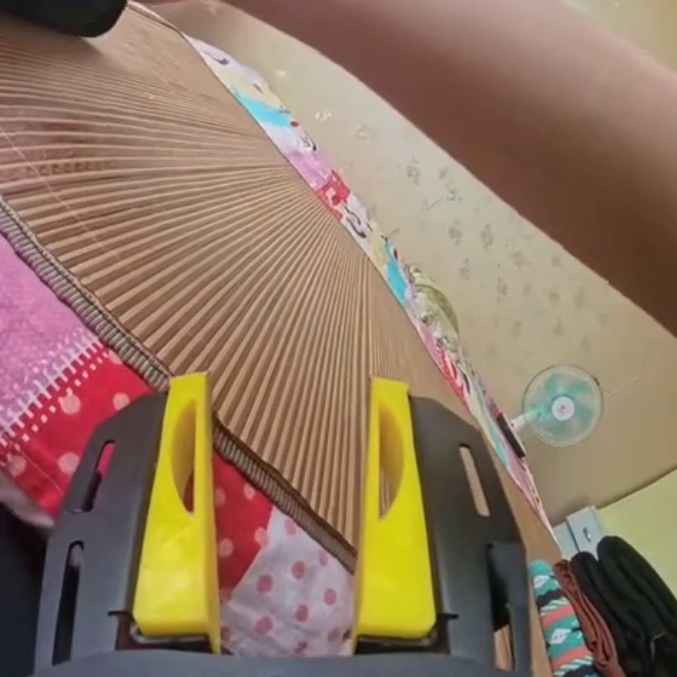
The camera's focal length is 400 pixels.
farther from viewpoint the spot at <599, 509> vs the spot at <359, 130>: The spot at <599, 509>.
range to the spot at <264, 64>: 1.52 meters.
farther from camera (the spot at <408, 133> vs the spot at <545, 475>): The spot at <545, 475>.
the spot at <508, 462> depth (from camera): 1.28 meters.
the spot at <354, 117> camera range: 1.60 meters.
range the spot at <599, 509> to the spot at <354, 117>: 2.71 meters.
